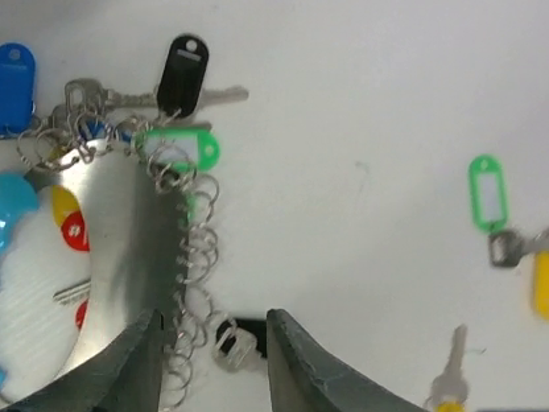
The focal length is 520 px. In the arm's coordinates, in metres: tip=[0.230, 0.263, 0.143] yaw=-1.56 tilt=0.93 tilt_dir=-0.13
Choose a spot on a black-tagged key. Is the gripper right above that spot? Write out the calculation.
Black-tagged key: pixel (182, 81)
Going straight down, the gripper lands at: (169, 298)
Gap right in the picture ≈ 0.005 m
Gap up in the picture ≈ 0.117 m
Picture right, in the arm's axes = (cos(yaw), sin(yaw)) = (cos(-1.56), sin(-1.56)) = (0.011, -1.000)
Picture up, in the arm's axes = (-sin(yaw), cos(yaw)) = (1.000, 0.011)
Move = gap right · picture right + gap up · picture up = 0.005 · (0.011, -1.000) + 0.117 · (1.000, 0.011) = (0.117, -0.004) m
New position = tip + move = (0.230, 0.263) + (0.117, -0.004) = (0.347, 0.259) m
Distance to move = √(0.117² + (-0.004)²) = 0.117 m
Lined up (within 0.02 m)? 0.117 ≥ 0.02, so no
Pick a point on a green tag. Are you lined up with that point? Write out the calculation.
Green tag: pixel (490, 211)
Going straight down, the gripper lands at: (169, 298)
Gap right in the picture ≈ 0.199 m
Gap up in the picture ≈ 0.052 m
Picture right, in the arm's axes = (cos(yaw), sin(yaw)) = (cos(-1.56), sin(-1.56)) = (0.011, -1.000)
Picture up, in the arm's axes = (-sin(yaw), cos(yaw)) = (1.000, 0.011)
Move = gap right · picture right + gap up · picture up = 0.199 · (0.011, -1.000) + 0.052 · (1.000, 0.011) = (0.054, -0.198) m
New position = tip + move = (0.230, 0.263) + (0.054, -0.198) = (0.284, 0.065) m
Distance to move = √(0.054² + (-0.198)²) = 0.205 m
Lined up (within 0.02 m)? 0.205 ≥ 0.02, so no
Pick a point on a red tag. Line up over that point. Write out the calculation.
Red tag: pixel (73, 229)
Going straight down, the gripper lands at: (169, 298)
Gap right in the picture ≈ -0.052 m
Gap up in the picture ≈ 0.036 m
Picture right, in the arm's axes = (cos(yaw), sin(yaw)) = (cos(-1.56), sin(-1.56)) = (0.011, -1.000)
Picture up, in the arm's axes = (-sin(yaw), cos(yaw)) = (1.000, 0.011)
Move = gap right · picture right + gap up · picture up = -0.052 · (0.011, -1.000) + 0.036 · (1.000, 0.011) = (0.035, 0.052) m
New position = tip + move = (0.230, 0.263) + (0.035, 0.052) = (0.265, 0.315) m
Distance to move = √(0.035² + 0.052²) = 0.063 m
Lined up before the move (within 0.02 m)? 0.063 ≥ 0.02, so no
